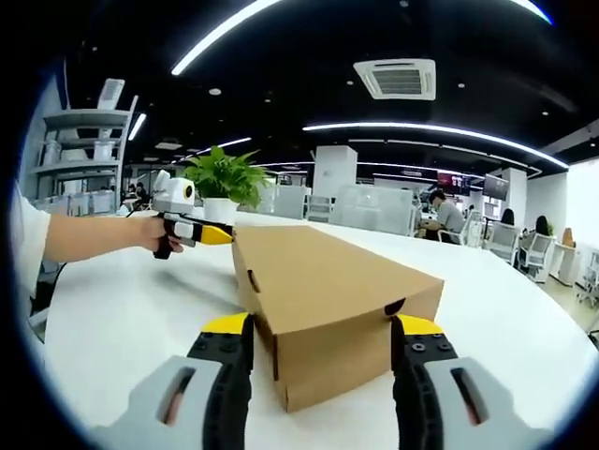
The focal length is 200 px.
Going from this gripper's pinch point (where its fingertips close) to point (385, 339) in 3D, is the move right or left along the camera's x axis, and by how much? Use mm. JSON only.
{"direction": "right", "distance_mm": 38}

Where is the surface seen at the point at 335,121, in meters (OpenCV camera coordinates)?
(0.447, -2.294, 3.756)

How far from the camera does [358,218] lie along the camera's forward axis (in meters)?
1.100

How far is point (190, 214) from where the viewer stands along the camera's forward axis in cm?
33.1

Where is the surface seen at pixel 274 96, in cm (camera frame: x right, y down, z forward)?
(-69.7, -232.0, 283.1)

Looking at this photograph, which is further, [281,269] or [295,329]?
[281,269]

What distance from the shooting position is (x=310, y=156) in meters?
5.261

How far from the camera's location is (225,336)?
78mm

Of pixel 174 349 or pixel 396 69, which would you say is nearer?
pixel 174 349

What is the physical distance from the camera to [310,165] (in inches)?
207.19

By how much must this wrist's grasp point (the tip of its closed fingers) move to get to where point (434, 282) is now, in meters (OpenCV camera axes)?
(0.088, -0.011, 0.010)

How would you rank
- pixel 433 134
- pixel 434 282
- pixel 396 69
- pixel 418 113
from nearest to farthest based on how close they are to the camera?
pixel 434 282
pixel 396 69
pixel 418 113
pixel 433 134

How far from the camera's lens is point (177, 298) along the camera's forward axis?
0.784 ft

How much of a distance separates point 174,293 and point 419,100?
355.9cm

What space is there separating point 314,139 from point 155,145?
4817 mm

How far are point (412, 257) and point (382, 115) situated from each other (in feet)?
11.768

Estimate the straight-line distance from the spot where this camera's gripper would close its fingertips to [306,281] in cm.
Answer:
2.8

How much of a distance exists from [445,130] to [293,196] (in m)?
3.506

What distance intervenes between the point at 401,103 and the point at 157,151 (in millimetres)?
6509

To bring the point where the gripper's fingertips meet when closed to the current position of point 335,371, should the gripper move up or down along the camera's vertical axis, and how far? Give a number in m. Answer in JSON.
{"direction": "down", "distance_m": 0.039}

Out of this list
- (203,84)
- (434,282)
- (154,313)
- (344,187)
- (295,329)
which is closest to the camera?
(295,329)

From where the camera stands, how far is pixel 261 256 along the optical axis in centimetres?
19.6

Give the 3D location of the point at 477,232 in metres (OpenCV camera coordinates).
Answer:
(3.018, 0.072, 2.728)

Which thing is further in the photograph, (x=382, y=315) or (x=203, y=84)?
(x=203, y=84)

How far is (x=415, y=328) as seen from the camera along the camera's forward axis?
0.278 feet

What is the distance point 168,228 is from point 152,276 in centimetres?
12.2

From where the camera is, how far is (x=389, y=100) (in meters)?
2.580
